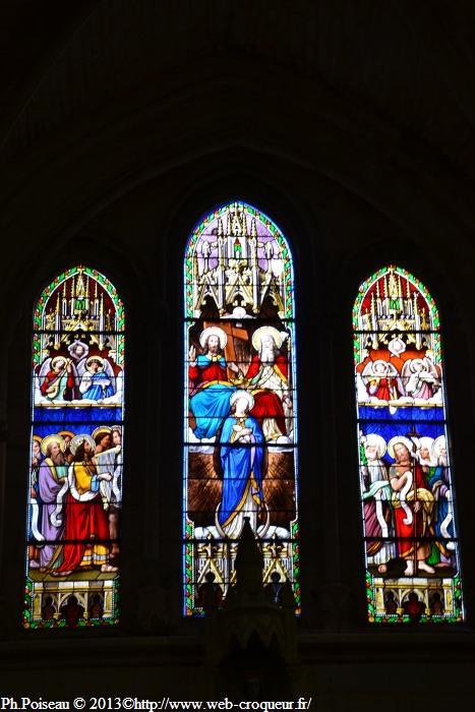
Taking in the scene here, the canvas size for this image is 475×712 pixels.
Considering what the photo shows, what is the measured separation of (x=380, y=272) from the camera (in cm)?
1378

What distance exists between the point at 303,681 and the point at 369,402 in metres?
3.03

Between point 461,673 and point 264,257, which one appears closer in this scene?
point 461,673

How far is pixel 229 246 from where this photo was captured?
45.4ft

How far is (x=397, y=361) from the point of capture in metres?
13.4

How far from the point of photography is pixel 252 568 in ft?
37.3

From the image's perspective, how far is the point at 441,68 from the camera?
35.5 feet

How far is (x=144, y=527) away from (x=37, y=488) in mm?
1116

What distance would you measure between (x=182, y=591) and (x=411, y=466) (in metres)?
2.54

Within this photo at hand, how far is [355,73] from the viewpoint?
1295 centimetres

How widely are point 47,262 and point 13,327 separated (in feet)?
2.45

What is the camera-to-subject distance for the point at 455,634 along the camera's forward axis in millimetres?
11891

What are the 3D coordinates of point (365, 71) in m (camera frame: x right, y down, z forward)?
(1.23, -2.74, 12.88)

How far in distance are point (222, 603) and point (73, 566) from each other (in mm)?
1516

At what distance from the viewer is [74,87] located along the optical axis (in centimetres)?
1269

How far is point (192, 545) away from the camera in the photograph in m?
12.5

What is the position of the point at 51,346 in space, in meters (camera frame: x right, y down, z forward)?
(-1.85, -0.10, 13.28)

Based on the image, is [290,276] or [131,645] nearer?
[131,645]

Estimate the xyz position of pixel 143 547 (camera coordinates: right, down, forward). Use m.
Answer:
(-0.86, 1.76, 12.29)

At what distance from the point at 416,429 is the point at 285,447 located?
1.31 m
